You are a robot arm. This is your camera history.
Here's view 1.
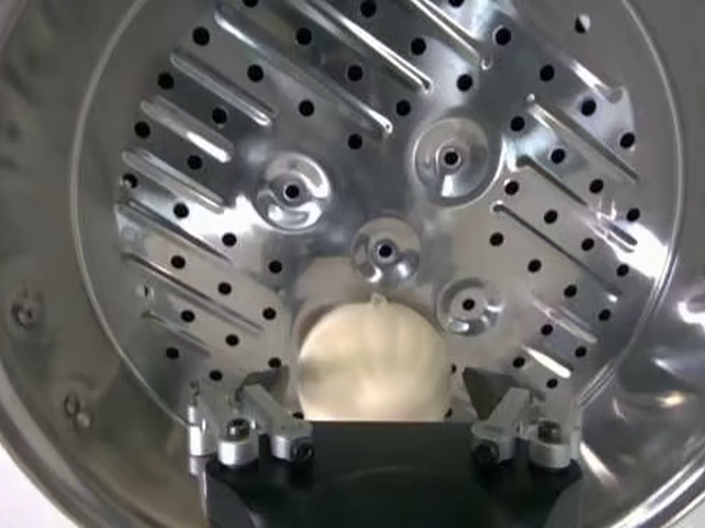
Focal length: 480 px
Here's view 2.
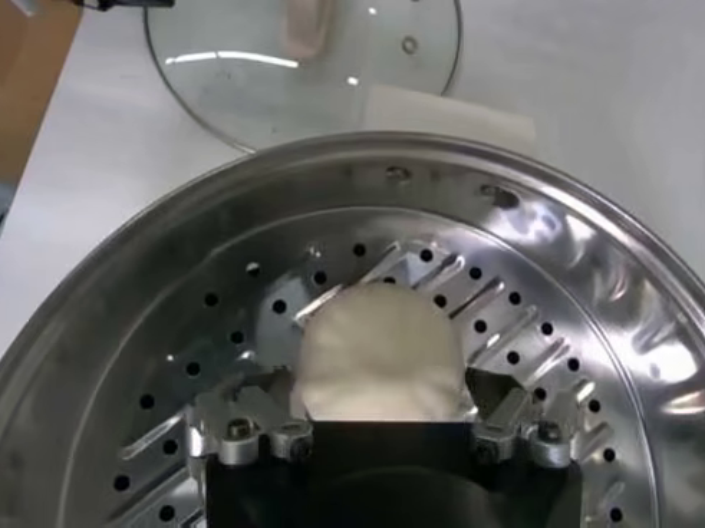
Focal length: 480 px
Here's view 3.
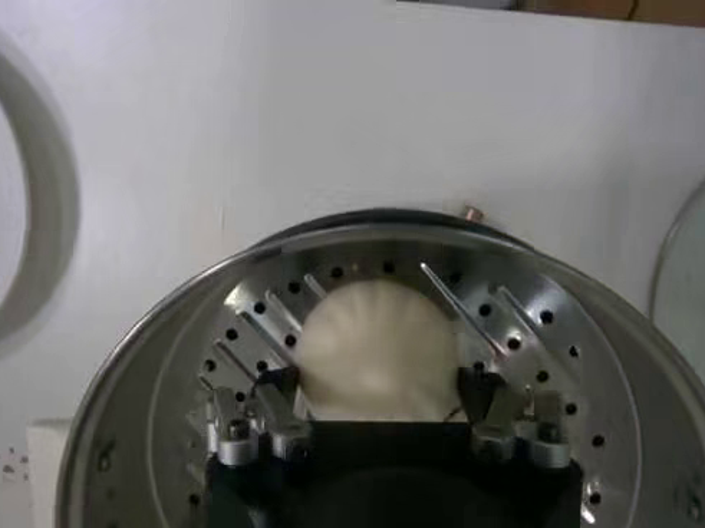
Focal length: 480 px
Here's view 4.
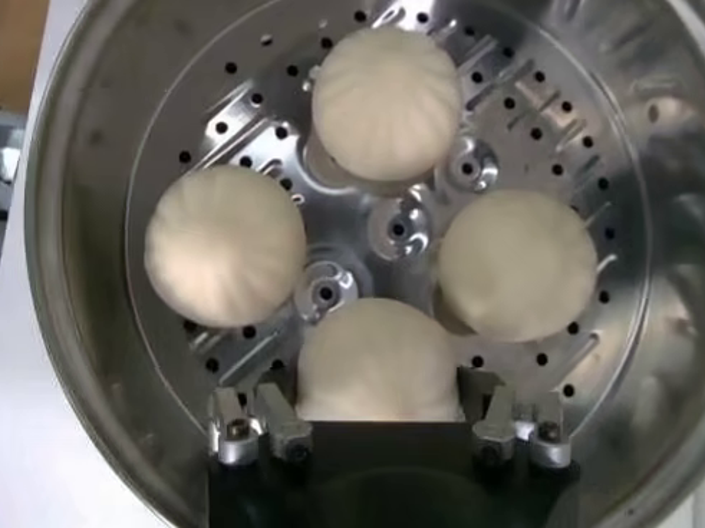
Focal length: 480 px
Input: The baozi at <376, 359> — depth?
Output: 22.3 cm
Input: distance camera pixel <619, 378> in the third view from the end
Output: 23.7 cm
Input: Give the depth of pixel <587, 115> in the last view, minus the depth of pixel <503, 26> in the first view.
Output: 6.9 cm
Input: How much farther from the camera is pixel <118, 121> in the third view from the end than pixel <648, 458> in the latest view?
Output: 21.2 cm
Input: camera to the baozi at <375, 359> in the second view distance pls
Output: 22.6 cm
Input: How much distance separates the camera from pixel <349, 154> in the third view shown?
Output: 39.3 cm
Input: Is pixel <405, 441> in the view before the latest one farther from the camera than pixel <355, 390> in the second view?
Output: nope
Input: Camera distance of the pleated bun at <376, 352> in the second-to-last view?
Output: 22.8 cm
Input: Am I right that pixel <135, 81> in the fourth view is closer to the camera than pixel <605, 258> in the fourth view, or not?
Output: yep
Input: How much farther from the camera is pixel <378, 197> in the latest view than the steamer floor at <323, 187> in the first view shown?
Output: 4.1 cm
